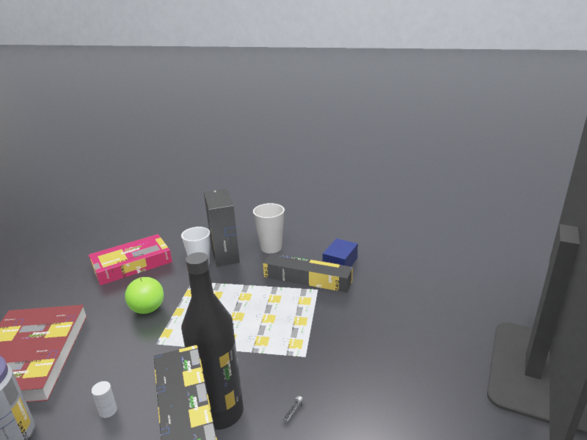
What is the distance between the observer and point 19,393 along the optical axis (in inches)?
28.90

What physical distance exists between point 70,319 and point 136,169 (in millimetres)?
893

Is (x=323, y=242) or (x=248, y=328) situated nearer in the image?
(x=248, y=328)

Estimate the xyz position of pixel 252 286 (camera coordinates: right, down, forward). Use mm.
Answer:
(-95, 153, 1098)

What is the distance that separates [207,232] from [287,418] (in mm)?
537

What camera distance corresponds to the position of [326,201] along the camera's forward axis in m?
1.475

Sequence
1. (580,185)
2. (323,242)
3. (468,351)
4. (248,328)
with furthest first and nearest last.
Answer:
(323,242) → (248,328) → (468,351) → (580,185)

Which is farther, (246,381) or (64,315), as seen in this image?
(64,315)

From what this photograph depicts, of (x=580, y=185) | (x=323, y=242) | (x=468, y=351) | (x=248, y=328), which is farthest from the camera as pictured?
(x=323, y=242)

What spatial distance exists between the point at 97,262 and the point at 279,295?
0.451 meters

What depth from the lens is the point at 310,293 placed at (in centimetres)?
106.6

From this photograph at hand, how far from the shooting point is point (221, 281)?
112.1 cm

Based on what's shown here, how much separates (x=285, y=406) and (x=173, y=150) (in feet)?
4.484

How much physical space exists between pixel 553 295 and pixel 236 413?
531 mm

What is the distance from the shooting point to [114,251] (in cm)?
118.8

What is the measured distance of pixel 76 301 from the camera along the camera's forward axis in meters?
1.071

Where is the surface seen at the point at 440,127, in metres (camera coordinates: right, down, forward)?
(0.639, -0.403, 2.076)

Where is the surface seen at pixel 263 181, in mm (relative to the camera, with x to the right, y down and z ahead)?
(-101, -131, 1627)

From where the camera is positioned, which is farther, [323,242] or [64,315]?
[323,242]

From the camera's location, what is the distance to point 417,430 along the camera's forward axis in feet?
2.455

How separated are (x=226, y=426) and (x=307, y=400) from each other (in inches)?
5.49

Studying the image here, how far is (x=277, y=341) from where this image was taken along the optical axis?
935 mm

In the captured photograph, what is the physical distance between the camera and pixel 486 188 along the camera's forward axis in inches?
59.52
